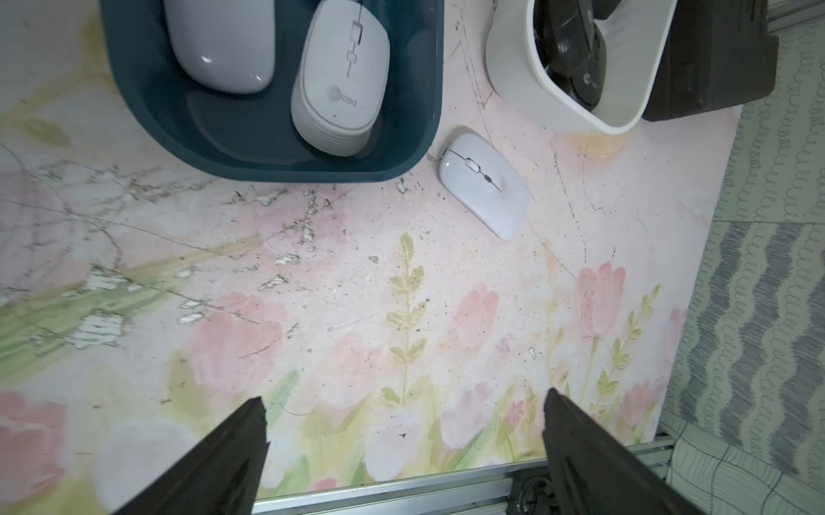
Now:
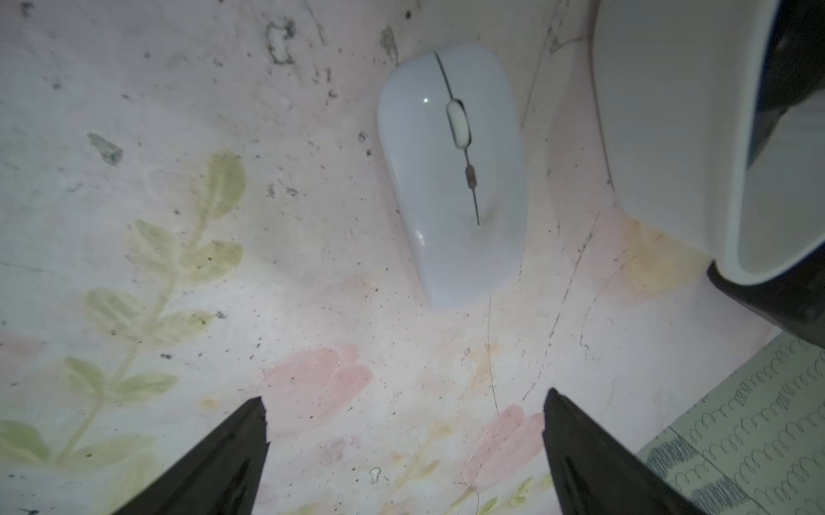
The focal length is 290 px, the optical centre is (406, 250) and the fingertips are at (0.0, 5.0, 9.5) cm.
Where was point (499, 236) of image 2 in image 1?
[512, 190]
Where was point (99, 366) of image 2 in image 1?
[400, 347]
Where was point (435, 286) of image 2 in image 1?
[500, 230]
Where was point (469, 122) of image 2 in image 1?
[475, 162]
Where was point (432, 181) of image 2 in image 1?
[475, 190]
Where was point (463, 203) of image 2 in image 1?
[490, 189]
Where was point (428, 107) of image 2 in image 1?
[458, 168]
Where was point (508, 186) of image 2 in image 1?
[502, 169]
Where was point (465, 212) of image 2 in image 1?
[493, 192]
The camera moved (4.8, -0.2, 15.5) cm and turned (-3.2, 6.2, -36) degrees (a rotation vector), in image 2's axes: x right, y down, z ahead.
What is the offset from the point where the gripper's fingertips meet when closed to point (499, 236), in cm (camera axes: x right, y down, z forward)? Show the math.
In image 1: (512, 190)
Lens distortion: small
Corrected for the turn = (512, 190) rotated by (3.2, -6.2, 36) degrees = (499, 239)
Shift in y = 239 - 236 = 3 px, too small to triangulate
Depth by eye ≈ 12.8 cm
Right of the camera = (x - centre x) * depth / focal length = (499 - 406) * 12.8 / 290 = 4.1 cm
Down from the camera = (y - centre y) * depth / focal length = (236 - 250) * 12.8 / 290 = -0.6 cm
From the fingertips = (right, down, depth) - fingertips = (4.1, -0.6, 12.8) - (0.0, 5.0, 9.5) = (4.1, -5.6, 3.3) cm
Between the fingers? no
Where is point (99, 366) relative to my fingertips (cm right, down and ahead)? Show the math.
In image 1: (400, 347)
Lens distortion: small
Corrected for the turn = (400, 347) rotated by (3.2, -6.2, 36) degrees = (319, 300)
Shift in x = 319 - 99 = 220 px
Pixels from centre = 319 - 406 = -87 px
Depth = (focal length * move right - pixels from centre * move ahead) / shift = (290 * 4.8 - (-87) * 15.5) / 220 = (1392 - (-1348.5)) / 220 = 2740.5 / 220 = 12.5 cm
Right of the camera ≈ -13.3 cm
Down from the camera ≈ 4.7 cm
From the fingertips = (right, down, depth) - fingertips = (-13.3, 4.7, 12.5) - (0.0, 5.0, 9.5) = (-13.3, -0.3, 3.0) cm
Between the fingers? no
